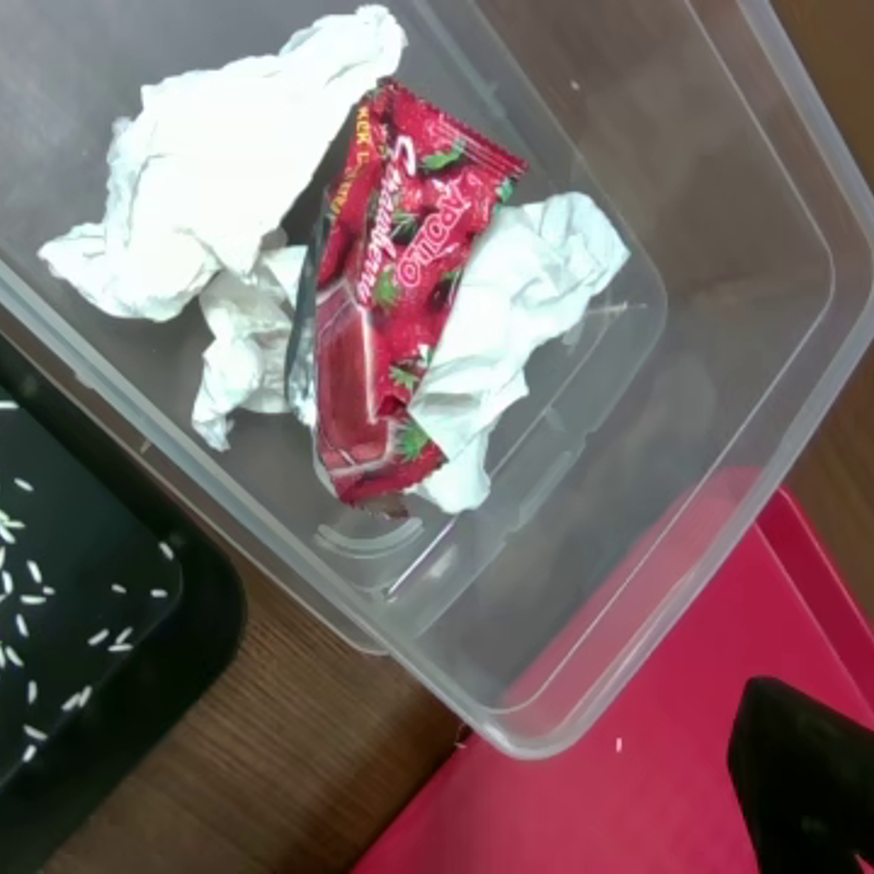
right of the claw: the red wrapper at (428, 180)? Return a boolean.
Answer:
true
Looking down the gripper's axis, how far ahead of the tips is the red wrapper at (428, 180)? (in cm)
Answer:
18.1 centimeters
